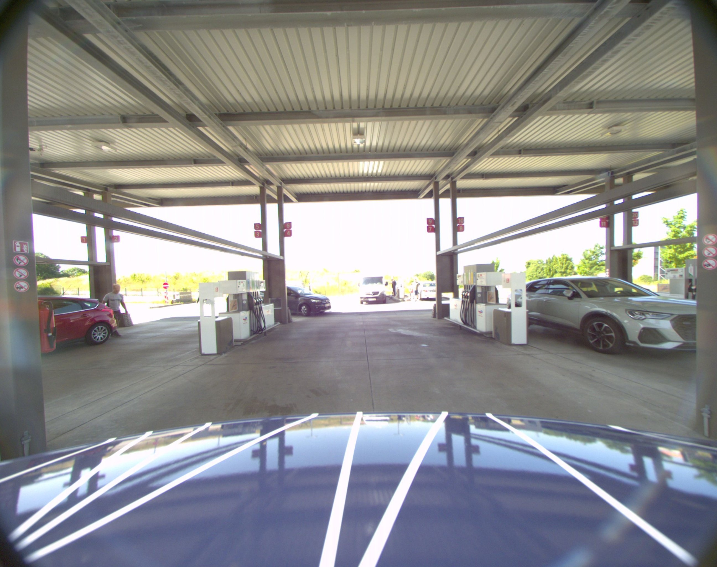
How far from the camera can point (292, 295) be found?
45.6 ft

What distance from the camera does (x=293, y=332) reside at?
8.98 metres

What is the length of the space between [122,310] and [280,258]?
5567mm

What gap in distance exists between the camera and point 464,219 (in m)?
10.00

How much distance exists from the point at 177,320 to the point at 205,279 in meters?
41.2

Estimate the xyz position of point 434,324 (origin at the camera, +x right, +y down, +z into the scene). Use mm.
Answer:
(2884, 1460, 9791)

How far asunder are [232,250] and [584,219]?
265 inches

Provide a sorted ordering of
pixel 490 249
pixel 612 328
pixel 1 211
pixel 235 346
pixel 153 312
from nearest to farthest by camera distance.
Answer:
1. pixel 1 211
2. pixel 612 328
3. pixel 235 346
4. pixel 490 249
5. pixel 153 312

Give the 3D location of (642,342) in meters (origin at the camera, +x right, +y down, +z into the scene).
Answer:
(4.79, 0.96, 4.27)

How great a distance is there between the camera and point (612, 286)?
5820mm

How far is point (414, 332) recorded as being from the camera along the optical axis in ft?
27.2

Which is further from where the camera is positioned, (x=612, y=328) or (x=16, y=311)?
(x=612, y=328)

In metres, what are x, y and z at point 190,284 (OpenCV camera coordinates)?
(-32.68, -0.41, 48.60)

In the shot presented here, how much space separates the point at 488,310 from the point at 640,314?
8.71 feet

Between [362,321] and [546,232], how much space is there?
7736 mm

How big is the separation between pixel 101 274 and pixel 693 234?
92.4m

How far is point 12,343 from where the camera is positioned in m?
2.19

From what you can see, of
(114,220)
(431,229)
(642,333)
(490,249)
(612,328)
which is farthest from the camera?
(431,229)

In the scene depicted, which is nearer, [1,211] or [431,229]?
[1,211]

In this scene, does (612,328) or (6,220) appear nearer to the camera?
(6,220)

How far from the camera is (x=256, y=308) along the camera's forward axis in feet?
25.2

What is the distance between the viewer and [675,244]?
8046 millimetres

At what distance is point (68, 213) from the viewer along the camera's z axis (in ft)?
8.74
